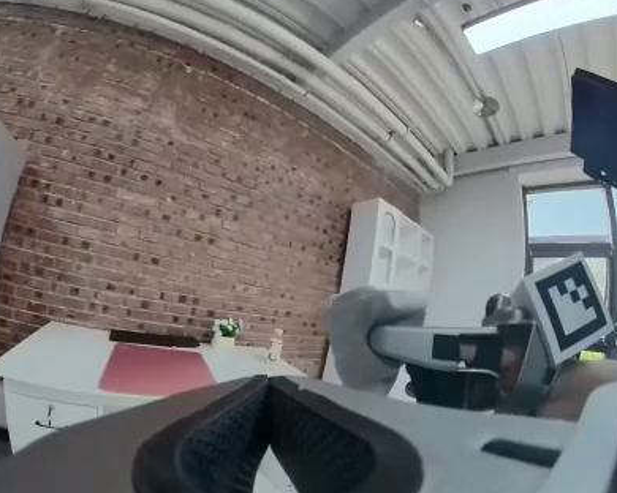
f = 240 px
Seen from the camera, the surface at (228, 204) lies at a depth of 1.35 m.
Between the surface at (228, 204) and the surface at (260, 171), the distance is 0.33 m.
In this image, the depth of the surface at (51, 296) is roughly 0.71 m.
The surface at (81, 323) and the surface at (51, 296) sit about 0.20 m from each other.
With the surface at (81, 323) set to zero depth, the surface at (260, 171) sits at 0.70 m.
The distance between the lens and the surface at (458, 78) is 1.64 m.
Straight-line distance, the surface at (458, 78) to the surface at (190, 144): 2.11 m.
Seen from the camera, the surface at (190, 144) lies at a depth of 1.21 m.
